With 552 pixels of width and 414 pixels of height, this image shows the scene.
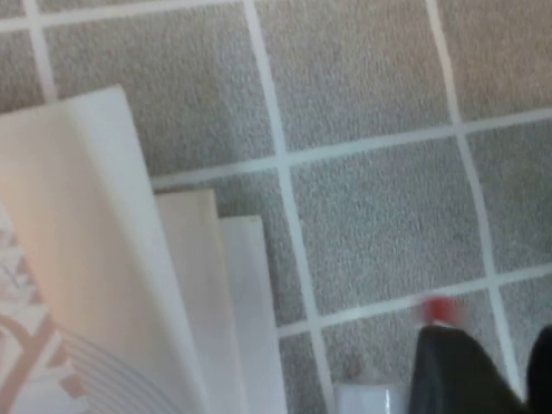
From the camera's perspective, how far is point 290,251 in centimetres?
16.1

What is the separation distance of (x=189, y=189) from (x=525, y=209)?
0.292 ft

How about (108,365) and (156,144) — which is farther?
(156,144)

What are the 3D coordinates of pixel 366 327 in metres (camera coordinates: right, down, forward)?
(0.022, 0.029, 0.164)

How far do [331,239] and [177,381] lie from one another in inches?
2.23

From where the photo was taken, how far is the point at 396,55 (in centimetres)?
17.7

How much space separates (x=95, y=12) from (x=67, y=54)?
0.47 inches

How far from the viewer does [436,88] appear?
17.9cm

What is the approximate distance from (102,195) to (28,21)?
0.05 meters

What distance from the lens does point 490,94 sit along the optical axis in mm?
183

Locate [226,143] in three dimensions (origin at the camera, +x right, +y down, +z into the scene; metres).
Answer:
(-0.012, -0.015, 0.160)

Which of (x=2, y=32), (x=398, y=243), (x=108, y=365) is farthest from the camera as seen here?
(x=398, y=243)

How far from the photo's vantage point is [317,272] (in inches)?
6.41

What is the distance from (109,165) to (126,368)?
3.8 cm

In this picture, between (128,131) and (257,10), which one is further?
(257,10)

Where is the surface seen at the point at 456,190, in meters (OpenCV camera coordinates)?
(0.046, -0.004, 0.176)

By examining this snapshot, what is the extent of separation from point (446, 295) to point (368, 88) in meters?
0.06

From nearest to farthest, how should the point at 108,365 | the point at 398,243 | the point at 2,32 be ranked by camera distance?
the point at 108,365, the point at 2,32, the point at 398,243

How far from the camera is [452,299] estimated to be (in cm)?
17.2

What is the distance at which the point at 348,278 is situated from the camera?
165mm

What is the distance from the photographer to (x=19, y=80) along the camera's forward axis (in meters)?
0.15

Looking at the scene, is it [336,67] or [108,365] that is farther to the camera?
[336,67]

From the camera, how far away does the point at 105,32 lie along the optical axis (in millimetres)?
156
